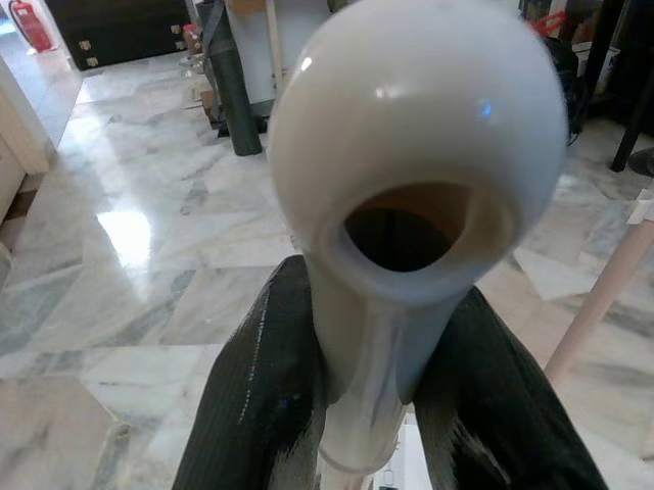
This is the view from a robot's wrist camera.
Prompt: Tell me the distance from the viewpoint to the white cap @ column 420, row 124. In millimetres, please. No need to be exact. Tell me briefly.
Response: 54 millimeters.

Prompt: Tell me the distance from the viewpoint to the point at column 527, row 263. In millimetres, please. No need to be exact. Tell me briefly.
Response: 1185 millimeters.

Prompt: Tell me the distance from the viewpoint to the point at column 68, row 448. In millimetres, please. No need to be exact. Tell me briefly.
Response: 885 millimeters.

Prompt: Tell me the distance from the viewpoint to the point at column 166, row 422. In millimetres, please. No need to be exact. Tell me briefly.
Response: 910 millimeters.

